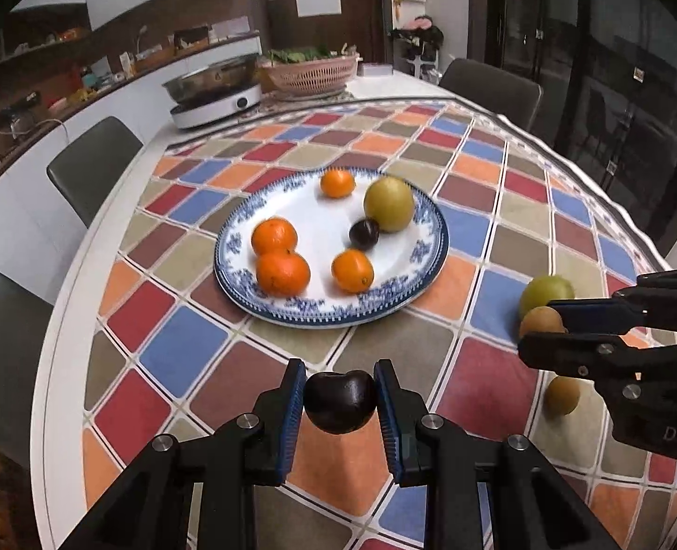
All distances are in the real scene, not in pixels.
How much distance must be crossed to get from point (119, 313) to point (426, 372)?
29.2 cm

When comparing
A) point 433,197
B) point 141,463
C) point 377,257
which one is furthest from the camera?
point 433,197

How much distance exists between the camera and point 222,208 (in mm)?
327

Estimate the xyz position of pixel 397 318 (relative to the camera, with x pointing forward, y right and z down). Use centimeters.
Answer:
(20.9, 4.4, 3.2)

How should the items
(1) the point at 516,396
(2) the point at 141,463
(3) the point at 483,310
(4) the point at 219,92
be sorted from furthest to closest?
(4) the point at 219,92 > (3) the point at 483,310 > (1) the point at 516,396 > (2) the point at 141,463

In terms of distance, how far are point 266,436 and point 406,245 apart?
210mm

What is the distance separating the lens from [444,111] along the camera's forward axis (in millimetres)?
528

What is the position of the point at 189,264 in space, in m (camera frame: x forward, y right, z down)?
(0.267, -0.152, -0.013)

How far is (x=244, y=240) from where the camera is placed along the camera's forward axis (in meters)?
0.27

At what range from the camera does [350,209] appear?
0.29m

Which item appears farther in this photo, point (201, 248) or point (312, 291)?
point (201, 248)

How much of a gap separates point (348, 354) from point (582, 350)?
0.15m

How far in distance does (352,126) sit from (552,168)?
1.178ft

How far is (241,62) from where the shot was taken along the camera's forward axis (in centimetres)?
49.0

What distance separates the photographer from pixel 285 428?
77 mm

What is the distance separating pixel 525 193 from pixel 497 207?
0.07m

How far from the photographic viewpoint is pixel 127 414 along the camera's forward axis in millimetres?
165

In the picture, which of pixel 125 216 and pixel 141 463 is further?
pixel 125 216

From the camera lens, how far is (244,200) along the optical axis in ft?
1.09

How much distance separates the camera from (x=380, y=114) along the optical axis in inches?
19.83

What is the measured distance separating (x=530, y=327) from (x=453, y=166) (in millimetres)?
300

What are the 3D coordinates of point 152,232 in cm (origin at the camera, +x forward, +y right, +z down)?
(31.5, -23.8, -5.8)

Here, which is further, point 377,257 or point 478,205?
point 478,205
